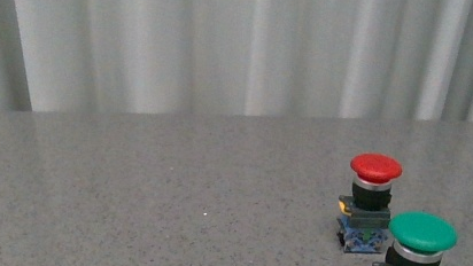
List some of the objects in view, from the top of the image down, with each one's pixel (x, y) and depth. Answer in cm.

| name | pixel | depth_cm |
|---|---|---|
| red push button | [378, 169] | 34.1 |
| green push button | [419, 232] | 26.5 |

